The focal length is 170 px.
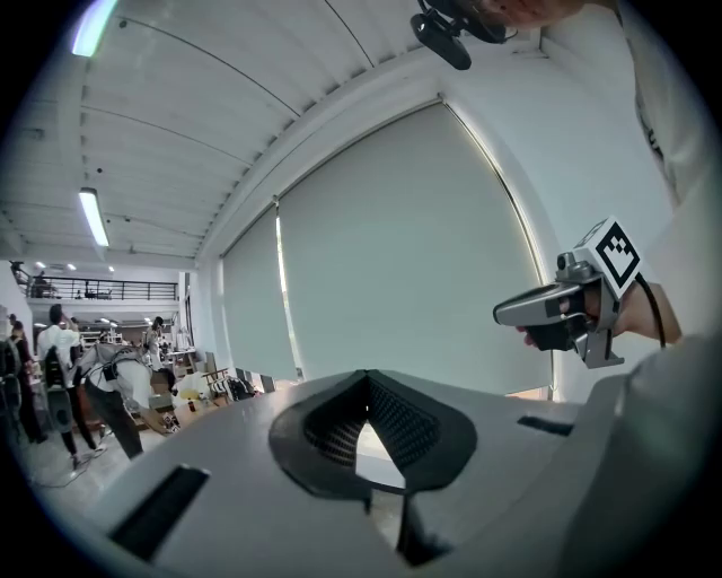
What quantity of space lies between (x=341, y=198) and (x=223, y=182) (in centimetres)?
154.5

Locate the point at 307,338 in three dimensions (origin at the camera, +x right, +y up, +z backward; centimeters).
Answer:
(-45.7, -42.5, -133.6)

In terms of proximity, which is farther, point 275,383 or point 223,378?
point 275,383

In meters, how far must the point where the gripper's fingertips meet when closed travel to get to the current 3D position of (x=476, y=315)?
0.887

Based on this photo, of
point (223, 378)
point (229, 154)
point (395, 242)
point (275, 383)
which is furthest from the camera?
point (275, 383)

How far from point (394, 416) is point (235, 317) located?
2763 mm

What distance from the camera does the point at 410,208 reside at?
0.971 metres

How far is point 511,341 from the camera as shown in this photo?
67.5 centimetres

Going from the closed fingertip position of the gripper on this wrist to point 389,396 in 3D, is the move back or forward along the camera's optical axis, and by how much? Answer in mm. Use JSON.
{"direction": "back", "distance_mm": 31}

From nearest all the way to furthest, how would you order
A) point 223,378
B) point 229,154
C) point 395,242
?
point 395,242 < point 229,154 < point 223,378

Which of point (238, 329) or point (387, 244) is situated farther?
point (238, 329)

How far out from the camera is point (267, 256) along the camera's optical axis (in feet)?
5.506

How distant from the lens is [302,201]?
1.448m

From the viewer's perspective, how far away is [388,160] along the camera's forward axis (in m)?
1.047

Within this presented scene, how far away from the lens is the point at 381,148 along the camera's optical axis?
107.7 centimetres

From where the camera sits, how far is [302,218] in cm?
142.9

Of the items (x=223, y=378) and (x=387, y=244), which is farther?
(x=223, y=378)

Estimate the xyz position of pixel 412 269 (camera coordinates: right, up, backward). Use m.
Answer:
(0.284, 0.101, -0.955)

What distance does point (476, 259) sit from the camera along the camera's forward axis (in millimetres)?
788

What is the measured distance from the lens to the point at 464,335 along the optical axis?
0.800 metres

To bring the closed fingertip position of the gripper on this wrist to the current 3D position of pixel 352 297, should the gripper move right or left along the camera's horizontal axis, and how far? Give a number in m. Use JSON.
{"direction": "left", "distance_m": 0.078}

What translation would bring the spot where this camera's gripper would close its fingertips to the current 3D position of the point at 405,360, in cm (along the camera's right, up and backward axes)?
(24.5, -38.6, -83.7)

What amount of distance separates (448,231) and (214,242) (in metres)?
3.157

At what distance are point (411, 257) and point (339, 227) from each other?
59.5 centimetres

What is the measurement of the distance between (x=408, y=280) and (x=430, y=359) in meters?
0.468

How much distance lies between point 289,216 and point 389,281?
1.223 meters

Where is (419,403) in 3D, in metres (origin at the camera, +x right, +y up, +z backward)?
(0.024, -0.050, -0.063)
